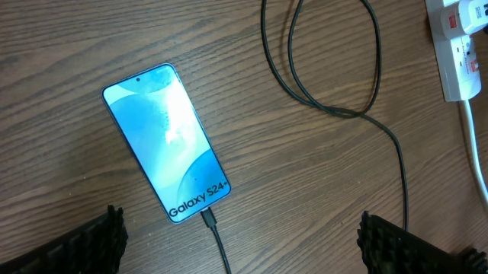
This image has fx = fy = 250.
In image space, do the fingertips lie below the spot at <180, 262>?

No.

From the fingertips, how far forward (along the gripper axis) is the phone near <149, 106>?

Still 6.6 in.

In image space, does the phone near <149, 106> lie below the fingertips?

No.

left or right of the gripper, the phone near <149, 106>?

Left, as far as I can tell.

